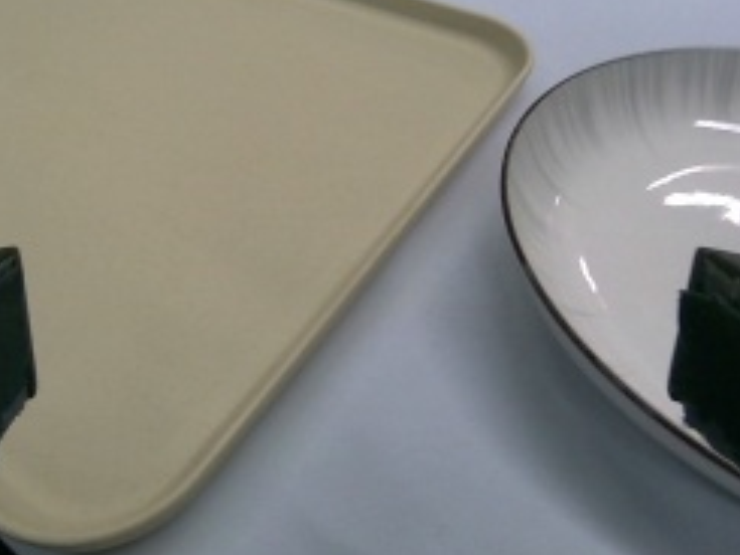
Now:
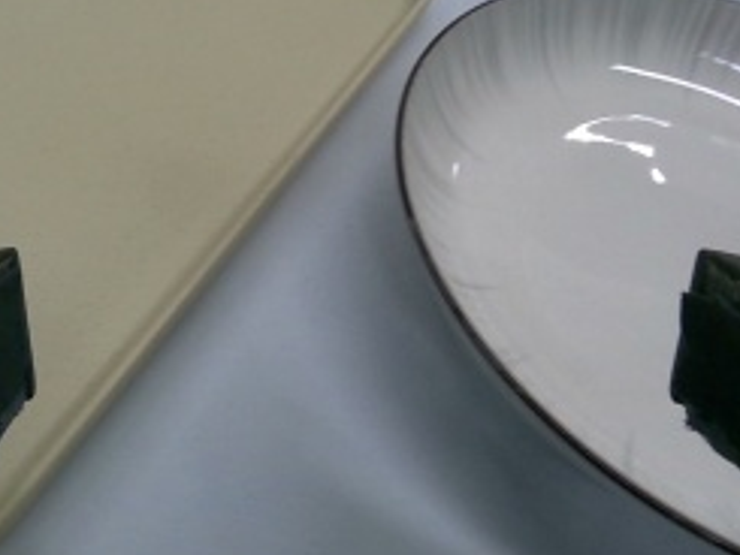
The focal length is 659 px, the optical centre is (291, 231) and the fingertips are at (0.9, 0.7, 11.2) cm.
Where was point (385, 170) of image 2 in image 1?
[493, 217]
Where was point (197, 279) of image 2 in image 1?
[336, 307]
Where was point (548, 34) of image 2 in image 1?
[638, 98]
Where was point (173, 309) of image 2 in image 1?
[317, 332]
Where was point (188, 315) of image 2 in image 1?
[327, 340]
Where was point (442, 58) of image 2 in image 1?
[539, 123]
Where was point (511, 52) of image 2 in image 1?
[605, 116]
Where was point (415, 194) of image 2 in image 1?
[521, 234]
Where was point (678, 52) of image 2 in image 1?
out of view
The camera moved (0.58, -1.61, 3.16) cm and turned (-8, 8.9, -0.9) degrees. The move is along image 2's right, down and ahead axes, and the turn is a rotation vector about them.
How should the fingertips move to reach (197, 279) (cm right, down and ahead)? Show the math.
Same point in image 1: (336, 307)
Lens distortion: small
Corrected for the turn = (336, 307) rotated by (8, -8.9, 0.9) degrees = (233, 214)
Parallax in y = 214 - 279 = -65 px
Pixels from centre = 214 - 231 = -17 px
Depth = (focal length · move down - pixels from centre · move ahead) / parallax = (659 · (-1.61) - (-17) · 3.16) / (-65) = (-1060.99 - (-53.72)) / (-65) = -1007.27 / (-65) = 15.5 cm
Right of the camera = (x - centre x) · depth / focal length = (197 - 291) · 15.5 / 659 = -2.2 cm
Down from the camera = (y - centre y) · depth / focal length = (279 - 231) · 15.5 / 659 = 1.1 cm
Offset = (right, down, depth) - fingertips = (-2.2, 1.1, 15.5) - (0.9, 0.7, 11.2) = (-3.1, 0.4, 4.3) cm
If I closed now, would that point be between the fingertips? no
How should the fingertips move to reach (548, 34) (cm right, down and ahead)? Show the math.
Same point in image 1: (638, 98)
Lens distortion: small, but there's too little parallax to triangulate reliably
Depth by eye ≈ 21.3 cm
Right of the camera = (x - centre x) · depth / focal length = (548 - 291) · 21.3 / 659 = 8.3 cm
Down from the camera = (y - centre y) · depth / focal length = (34 - 231) · 21.3 / 659 = -6.4 cm
Offset = (right, down, depth) - fingertips = (8.3, -6.4, 21.3) - (0.9, 0.7, 11.2) = (7.4, -7.1, 10.1) cm
If I closed now, would that point be between the fingertips? no
